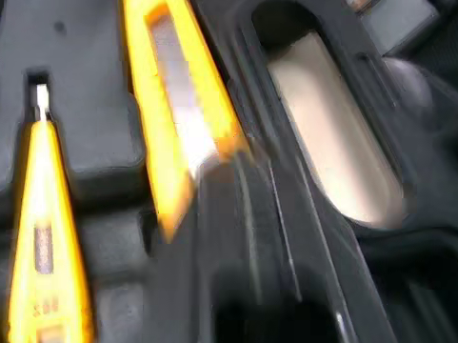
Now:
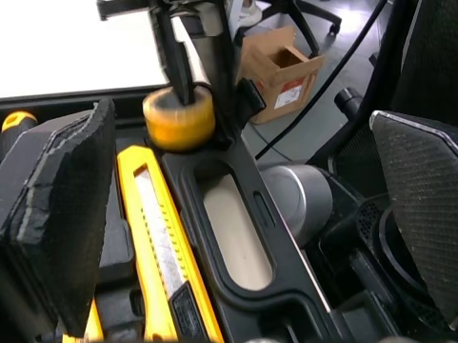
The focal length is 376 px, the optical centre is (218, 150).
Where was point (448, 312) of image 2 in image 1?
on the gripper
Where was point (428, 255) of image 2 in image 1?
on the gripper
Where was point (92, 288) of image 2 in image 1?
on the gripper
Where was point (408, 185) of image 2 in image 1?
on the gripper
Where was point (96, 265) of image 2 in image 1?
on the gripper
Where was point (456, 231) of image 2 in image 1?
on the gripper
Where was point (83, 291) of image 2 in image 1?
on the gripper
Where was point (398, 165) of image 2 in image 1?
on the gripper
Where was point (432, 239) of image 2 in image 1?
on the gripper
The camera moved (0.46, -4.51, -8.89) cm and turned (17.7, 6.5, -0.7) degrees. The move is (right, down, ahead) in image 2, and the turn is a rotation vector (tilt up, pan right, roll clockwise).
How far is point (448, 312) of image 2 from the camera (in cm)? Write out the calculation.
Same point in image 1: it moves with the camera, so can't triangulate
Estimated depth ≈ 7.0 cm
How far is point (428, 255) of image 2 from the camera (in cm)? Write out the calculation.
Same point in image 1: it moves with the camera, so can't triangulate
Estimated depth ≈ 7.7 cm
